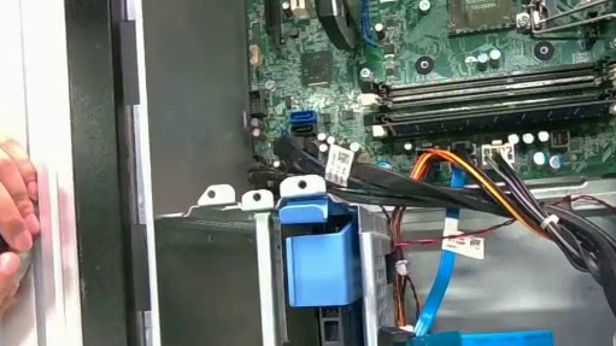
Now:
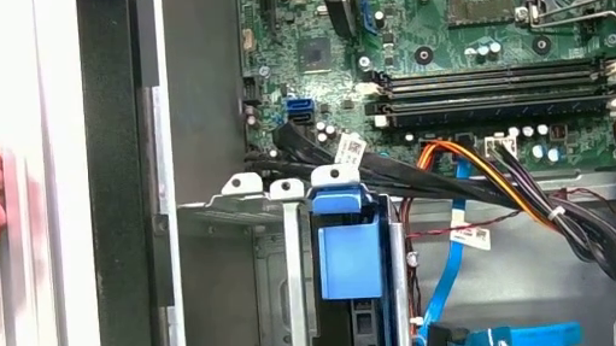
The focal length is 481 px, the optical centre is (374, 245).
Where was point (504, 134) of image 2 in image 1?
[502, 141]
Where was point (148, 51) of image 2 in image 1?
[130, 72]
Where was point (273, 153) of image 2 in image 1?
[276, 164]
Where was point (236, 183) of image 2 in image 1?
[211, 195]
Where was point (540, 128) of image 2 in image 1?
[541, 135]
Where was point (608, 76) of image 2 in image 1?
[612, 80]
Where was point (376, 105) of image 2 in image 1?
[375, 115]
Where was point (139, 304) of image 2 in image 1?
[117, 308]
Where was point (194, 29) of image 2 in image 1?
[191, 48]
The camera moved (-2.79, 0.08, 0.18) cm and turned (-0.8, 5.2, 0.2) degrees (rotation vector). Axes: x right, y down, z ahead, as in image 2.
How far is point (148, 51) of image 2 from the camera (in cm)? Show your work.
Same point in image 1: (130, 72)
Lens distortion: small
With the camera's turn undone = (130, 72) rotated by (0.8, -5.2, -0.2) degrees = (70, 56)
Disparity in x = 70 - 148 = -78 px
Pixels from centre = 70 - 374 = -304 px
Depth = (focal length * move right - pixels from centre * move ahead) / disparity = (481 * (-2.79) - (-304) * 0.18) / (-78) = (-1341.99 - (-54.72)) / (-78) = -1287.27 / (-78) = 16.5 cm
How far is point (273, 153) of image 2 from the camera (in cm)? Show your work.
Same point in image 1: (276, 164)
Lens distortion: small
With the camera's turn undone = (276, 164) rotated by (0.8, -5.2, -0.2) degrees = (229, 156)
Disparity in x = 229 - 273 = -44 px
Pixels from centre = 229 - 374 = -145 px
Depth = (focal length * move right - pixels from centre * move ahead) / disparity = (481 * (-2.79) - (-145) * 0.18) / (-44) = (-1341.99 - (-26.1)) / (-44) = -1315.89 / (-44) = 29.9 cm
